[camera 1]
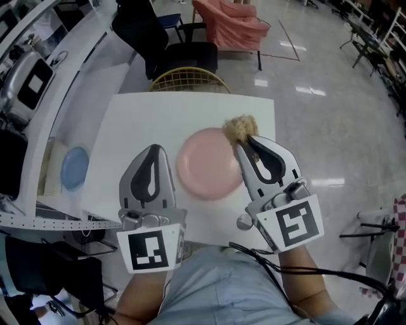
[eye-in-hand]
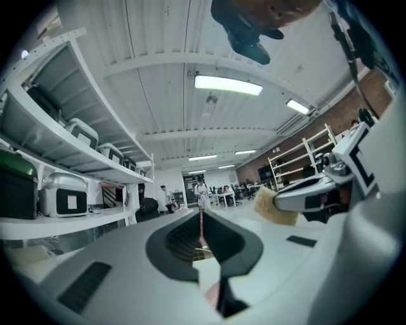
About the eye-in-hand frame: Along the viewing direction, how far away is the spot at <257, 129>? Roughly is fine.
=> ~11ft
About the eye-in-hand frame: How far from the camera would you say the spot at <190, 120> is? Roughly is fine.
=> ~8ft
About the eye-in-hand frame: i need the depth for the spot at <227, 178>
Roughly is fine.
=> ~20ft
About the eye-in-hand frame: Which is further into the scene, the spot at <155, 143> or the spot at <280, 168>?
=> The spot at <280, 168>
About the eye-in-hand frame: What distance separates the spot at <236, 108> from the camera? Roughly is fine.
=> ~7ft
